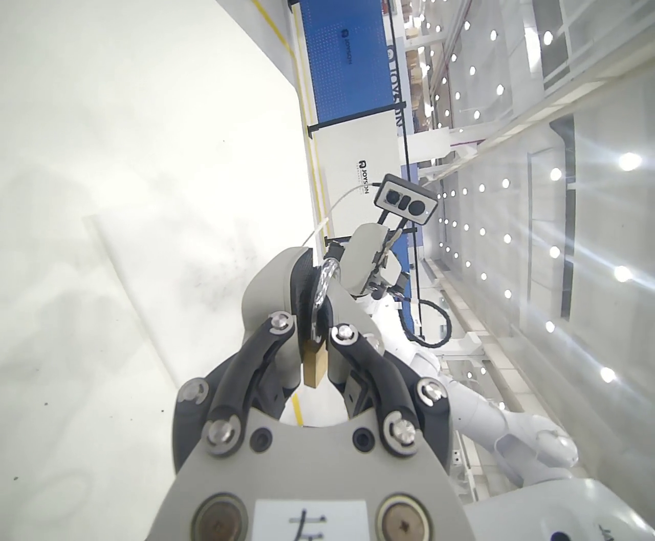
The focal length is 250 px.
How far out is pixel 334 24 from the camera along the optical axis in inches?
98.63

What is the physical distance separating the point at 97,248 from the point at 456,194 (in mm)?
9957

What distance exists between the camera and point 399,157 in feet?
9.083

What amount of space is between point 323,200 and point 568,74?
639.8 cm

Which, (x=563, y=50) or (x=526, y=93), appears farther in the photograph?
(x=526, y=93)

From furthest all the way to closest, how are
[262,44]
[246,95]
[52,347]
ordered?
[262,44]
[246,95]
[52,347]

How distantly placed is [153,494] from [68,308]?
19.9 cm

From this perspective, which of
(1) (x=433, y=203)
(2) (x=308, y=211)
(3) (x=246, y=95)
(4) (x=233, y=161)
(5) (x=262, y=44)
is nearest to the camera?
(1) (x=433, y=203)

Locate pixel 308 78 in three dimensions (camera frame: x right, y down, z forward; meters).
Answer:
(-0.116, -2.224, 2.742)

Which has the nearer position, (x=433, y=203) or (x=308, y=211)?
(x=433, y=203)

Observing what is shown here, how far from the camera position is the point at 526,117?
5.491 meters

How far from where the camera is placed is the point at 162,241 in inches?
9.65

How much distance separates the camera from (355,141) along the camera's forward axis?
2.837m

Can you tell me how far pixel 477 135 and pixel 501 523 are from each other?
8493mm

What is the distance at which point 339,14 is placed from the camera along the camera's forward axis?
2459 millimetres

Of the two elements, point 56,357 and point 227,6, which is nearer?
point 56,357

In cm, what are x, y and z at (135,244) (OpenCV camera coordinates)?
(-16.7, -2.4, 21.9)

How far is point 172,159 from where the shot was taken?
0.857ft

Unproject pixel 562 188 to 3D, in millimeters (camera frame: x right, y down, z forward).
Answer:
(5738, -1939, 5351)

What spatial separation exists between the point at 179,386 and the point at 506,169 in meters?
8.832

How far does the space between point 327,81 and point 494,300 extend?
742.2 cm

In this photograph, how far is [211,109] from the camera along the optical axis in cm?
32.2

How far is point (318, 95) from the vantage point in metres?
2.775
